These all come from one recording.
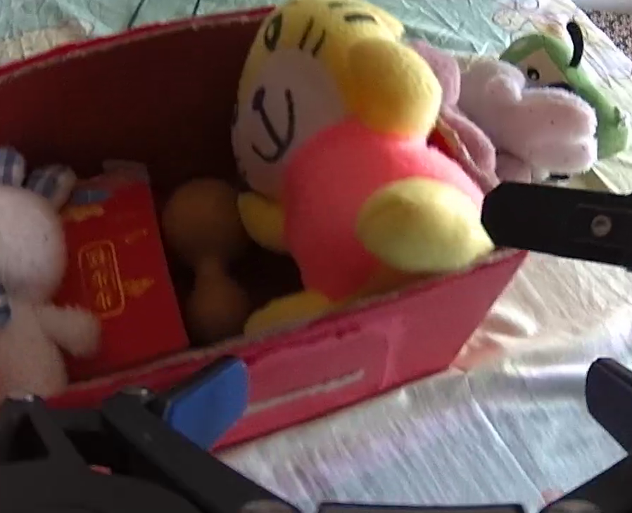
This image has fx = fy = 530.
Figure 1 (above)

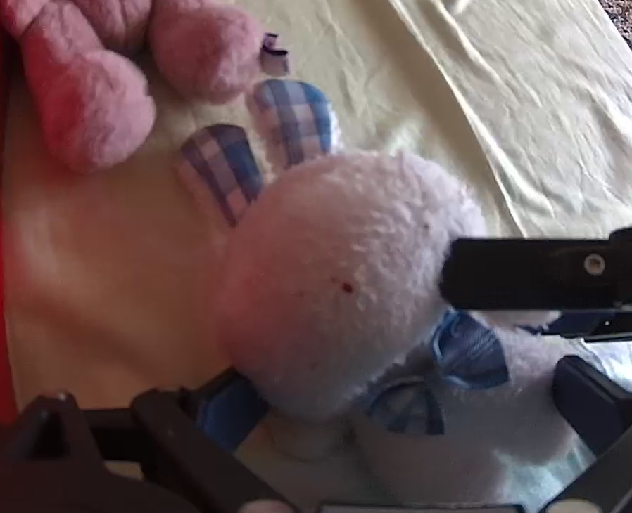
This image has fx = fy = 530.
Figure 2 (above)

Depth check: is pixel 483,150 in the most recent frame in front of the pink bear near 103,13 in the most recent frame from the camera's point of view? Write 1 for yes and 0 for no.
0

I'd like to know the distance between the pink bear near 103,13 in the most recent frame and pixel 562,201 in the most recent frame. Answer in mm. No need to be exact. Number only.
224

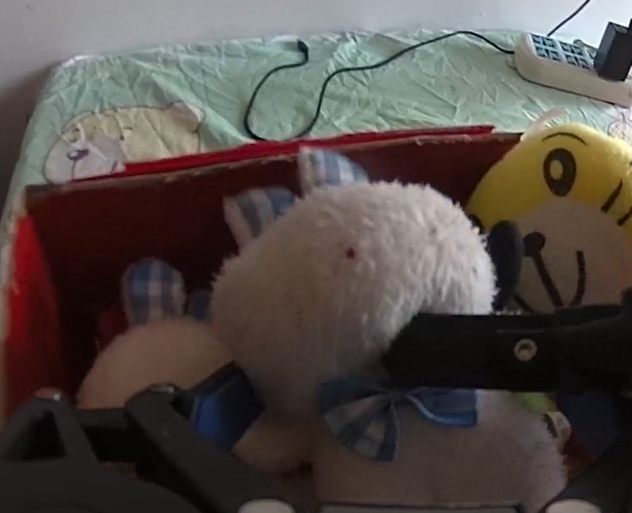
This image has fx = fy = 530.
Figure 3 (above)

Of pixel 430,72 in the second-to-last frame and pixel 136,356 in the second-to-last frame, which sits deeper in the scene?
pixel 430,72 in the second-to-last frame

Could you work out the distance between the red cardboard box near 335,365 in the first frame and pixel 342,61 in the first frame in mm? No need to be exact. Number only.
126

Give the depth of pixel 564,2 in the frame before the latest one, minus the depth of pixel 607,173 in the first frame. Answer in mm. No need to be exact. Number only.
-85

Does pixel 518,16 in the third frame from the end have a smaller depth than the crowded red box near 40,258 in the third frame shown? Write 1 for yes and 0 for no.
0

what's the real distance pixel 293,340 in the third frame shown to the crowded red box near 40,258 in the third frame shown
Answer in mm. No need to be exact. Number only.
155

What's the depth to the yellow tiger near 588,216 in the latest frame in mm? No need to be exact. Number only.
189

